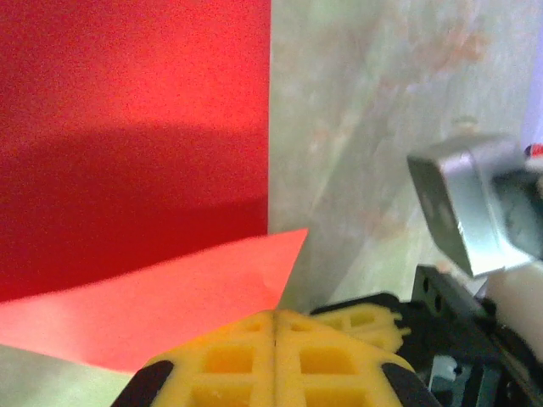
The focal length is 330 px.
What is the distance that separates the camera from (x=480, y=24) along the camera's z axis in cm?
27.8

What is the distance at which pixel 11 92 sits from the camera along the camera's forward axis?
71 millimetres

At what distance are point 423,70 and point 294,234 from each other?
149 millimetres

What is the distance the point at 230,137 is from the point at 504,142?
83 millimetres

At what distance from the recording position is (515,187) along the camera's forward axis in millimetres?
92

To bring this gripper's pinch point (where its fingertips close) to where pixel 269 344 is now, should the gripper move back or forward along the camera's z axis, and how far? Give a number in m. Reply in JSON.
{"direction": "back", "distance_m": 0.025}

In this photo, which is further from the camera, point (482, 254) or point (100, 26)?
point (482, 254)

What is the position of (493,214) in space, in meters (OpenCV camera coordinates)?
(0.065, 0.003, 0.097)

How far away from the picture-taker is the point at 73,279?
0.279 ft

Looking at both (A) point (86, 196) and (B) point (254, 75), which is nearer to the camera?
(A) point (86, 196)

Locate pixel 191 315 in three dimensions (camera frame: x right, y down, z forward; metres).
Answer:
(-0.027, 0.038, 0.112)

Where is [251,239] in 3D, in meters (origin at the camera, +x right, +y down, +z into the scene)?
(-0.008, 0.014, 0.128)

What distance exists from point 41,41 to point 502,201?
0.124 m

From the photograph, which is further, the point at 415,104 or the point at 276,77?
the point at 415,104

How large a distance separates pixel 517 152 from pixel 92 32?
11.6cm

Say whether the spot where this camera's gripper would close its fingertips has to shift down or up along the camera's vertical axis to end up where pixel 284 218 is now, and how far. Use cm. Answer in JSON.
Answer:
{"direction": "up", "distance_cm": 2.3}

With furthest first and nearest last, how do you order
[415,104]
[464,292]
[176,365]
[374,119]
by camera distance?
[415,104], [374,119], [464,292], [176,365]

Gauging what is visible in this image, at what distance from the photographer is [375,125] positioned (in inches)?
7.15

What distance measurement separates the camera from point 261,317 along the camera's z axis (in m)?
0.084

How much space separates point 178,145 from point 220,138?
0.015 meters

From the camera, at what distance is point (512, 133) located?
1.460 ft

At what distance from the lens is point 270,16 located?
0.117m

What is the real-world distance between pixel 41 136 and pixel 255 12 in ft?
0.254

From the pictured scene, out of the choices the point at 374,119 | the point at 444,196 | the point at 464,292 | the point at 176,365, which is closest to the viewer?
the point at 176,365

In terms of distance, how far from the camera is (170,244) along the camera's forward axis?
0.338 feet

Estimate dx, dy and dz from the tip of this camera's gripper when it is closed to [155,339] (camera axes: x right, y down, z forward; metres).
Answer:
(-0.037, 0.013, 0.009)

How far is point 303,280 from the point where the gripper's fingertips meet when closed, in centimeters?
6.5
